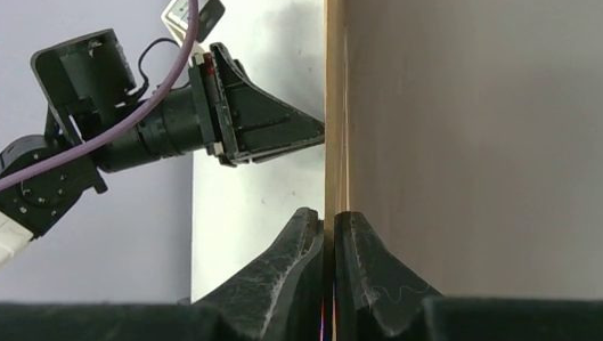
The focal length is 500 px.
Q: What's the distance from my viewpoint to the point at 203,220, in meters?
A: 0.756
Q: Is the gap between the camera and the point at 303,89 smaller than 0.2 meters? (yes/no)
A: No
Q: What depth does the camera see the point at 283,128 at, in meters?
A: 0.429
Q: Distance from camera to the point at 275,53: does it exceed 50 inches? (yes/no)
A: No
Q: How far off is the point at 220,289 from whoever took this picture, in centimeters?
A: 8.8
